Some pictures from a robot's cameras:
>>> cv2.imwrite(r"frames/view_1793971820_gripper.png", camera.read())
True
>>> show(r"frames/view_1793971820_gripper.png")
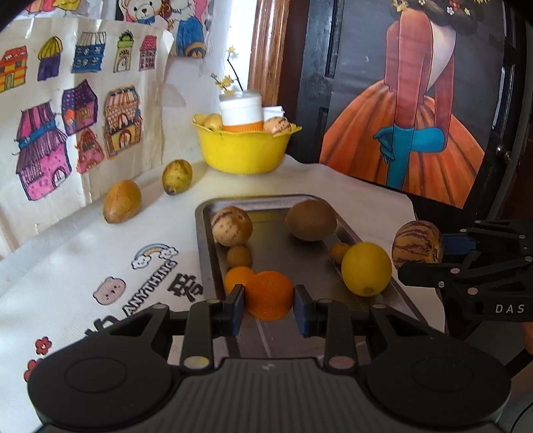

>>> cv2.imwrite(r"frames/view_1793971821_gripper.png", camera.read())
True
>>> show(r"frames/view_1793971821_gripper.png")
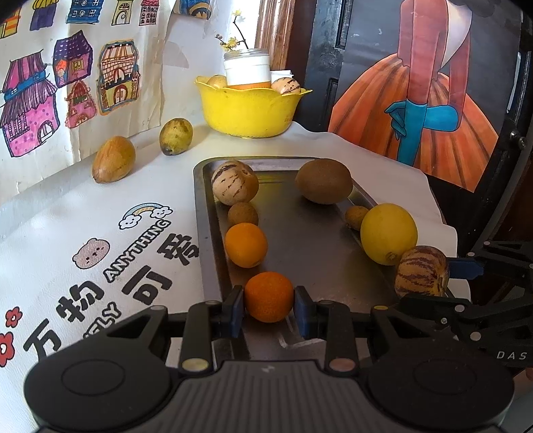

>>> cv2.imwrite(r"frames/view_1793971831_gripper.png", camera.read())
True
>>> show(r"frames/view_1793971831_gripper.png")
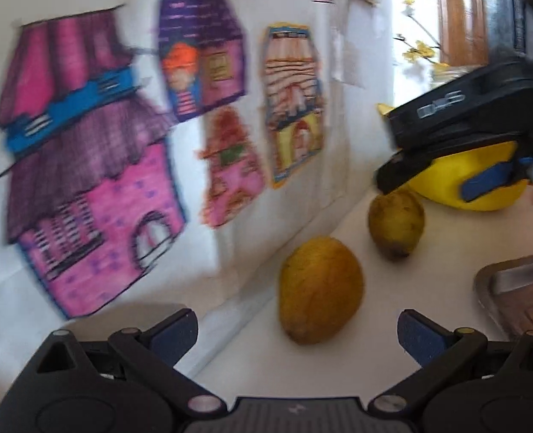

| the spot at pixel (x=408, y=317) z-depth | 12 cm. |
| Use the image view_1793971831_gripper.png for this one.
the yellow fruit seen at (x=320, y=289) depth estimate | 17 cm. |
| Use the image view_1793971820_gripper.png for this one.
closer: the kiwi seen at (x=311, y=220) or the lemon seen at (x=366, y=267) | The lemon. |
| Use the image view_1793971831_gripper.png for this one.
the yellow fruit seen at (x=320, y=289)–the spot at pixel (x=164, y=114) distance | 12 cm. |
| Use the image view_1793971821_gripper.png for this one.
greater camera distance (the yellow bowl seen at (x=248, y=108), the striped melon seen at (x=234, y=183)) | The yellow bowl. |
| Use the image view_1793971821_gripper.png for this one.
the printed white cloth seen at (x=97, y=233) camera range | 20 cm. |
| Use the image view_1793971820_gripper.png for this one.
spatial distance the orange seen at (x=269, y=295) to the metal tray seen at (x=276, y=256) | 15 cm. |
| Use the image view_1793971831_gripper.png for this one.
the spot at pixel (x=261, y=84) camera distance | 17 cm. |
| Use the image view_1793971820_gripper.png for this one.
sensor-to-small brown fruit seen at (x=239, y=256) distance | 26 cm. |
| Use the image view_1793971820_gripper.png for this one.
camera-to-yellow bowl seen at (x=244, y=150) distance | 41 cm. |
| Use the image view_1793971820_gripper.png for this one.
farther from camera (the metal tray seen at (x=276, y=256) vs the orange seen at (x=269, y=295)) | The metal tray. |
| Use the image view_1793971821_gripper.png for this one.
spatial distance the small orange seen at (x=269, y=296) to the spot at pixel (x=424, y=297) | 11 cm. |
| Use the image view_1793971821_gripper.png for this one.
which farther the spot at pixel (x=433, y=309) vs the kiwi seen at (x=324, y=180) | The kiwi seen at (x=324, y=180). |
